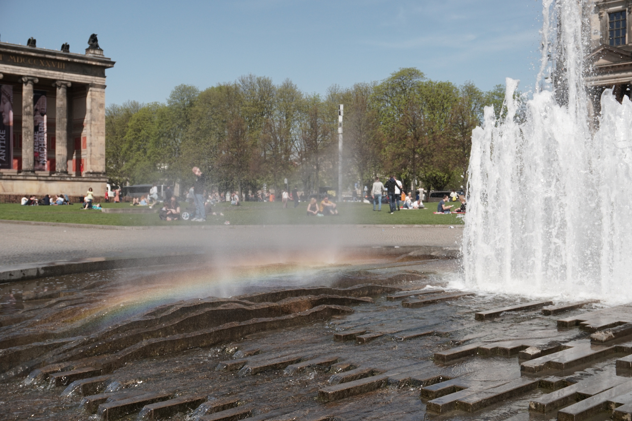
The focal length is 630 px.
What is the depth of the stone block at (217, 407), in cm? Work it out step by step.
Endpoints: (190, 417), (239, 398)
Physical span ≈ 32.8 cm
Apparent span = √((239 − 190)² + (417 − 398)²) = 53 px
Depth = focal length × physical span ÷ apparent span = 630 × 32.8 ÷ 53 = 389.9 cm
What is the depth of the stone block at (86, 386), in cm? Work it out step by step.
Endpoints: (63, 390), (108, 382)
Physical span ≈ 31.9 cm
Apparent span = √((108 − 63)² + (390 − 382)²) = 46 px
Depth = focal length × physical span ÷ apparent span = 630 × 31.9 ÷ 46 = 436.9 cm
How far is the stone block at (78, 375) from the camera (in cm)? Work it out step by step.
Endpoints: (49, 381), (101, 371)
Physical span ≈ 38.7 cm
Apparent span = √((101 − 49)² + (381 − 371)²) = 53 px
Depth = focal length × physical span ÷ apparent span = 630 × 38.7 ÷ 53 = 460.0 cm
